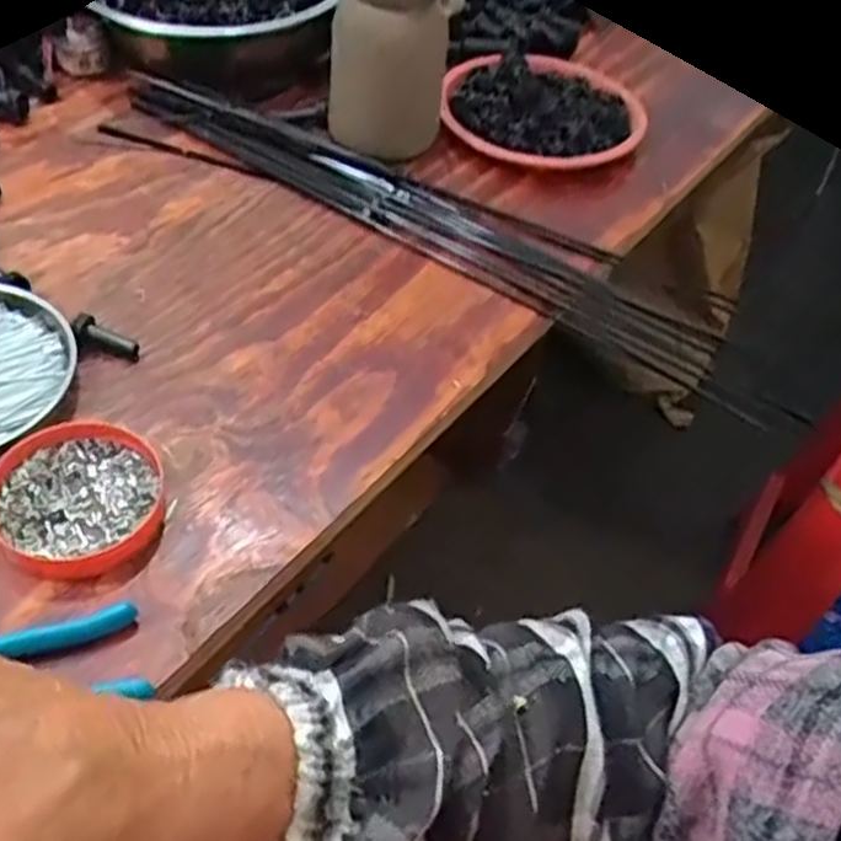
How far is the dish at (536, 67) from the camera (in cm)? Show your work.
Endpoints: (441, 96), (647, 131)
Real size ≈ 16.4 cm
Size in the image = √((647 − 441)² + (131 − 96)²) = 209 px
Focal length ≈ 900 px
Depth = focal length × real size ÷ size in the image = 900 × 16.4 ÷ 209 = 70.6 cm
